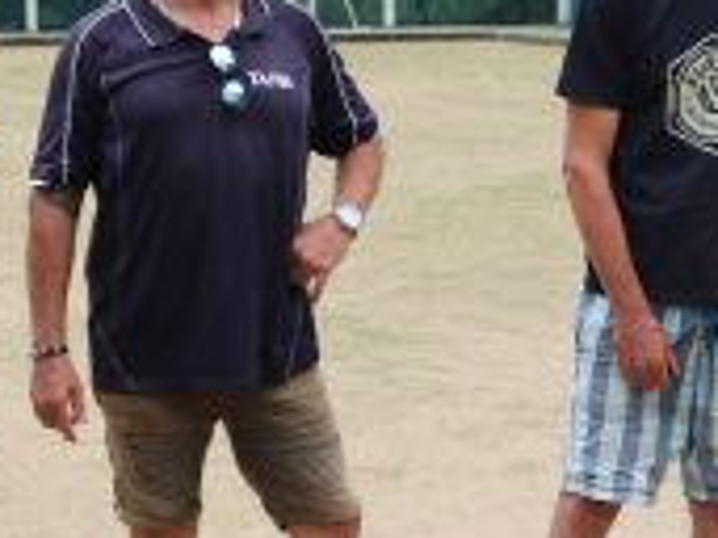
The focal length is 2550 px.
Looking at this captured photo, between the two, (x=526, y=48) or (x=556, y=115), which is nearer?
(x=556, y=115)

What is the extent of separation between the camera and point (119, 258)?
4506mm

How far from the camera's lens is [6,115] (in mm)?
23217

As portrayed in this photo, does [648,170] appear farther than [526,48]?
No

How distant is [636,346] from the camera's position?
464cm

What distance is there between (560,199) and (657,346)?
10276 mm

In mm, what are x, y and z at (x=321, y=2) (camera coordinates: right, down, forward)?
(-703, -4973, 47532)

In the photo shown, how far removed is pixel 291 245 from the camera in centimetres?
454

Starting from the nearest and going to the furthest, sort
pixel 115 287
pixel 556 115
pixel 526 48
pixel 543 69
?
pixel 115 287 → pixel 556 115 → pixel 543 69 → pixel 526 48

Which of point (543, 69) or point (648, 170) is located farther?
point (543, 69)

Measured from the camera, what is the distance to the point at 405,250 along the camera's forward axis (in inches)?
492

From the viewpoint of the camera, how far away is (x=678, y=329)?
474cm

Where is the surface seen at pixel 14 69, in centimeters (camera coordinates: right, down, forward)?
(-440, -255, 3266)

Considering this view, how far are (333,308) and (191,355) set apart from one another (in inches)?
241

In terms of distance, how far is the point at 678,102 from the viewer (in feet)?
15.4

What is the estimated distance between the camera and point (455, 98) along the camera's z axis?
2496 centimetres

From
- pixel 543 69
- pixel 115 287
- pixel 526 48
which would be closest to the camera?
pixel 115 287

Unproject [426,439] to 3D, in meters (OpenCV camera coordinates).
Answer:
(0.21, 0.52, 7.85)

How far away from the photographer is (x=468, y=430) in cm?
799

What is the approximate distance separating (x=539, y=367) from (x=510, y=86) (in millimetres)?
18243

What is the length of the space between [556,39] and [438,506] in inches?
1262

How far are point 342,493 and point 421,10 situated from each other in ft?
144

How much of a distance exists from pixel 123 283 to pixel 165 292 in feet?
0.32
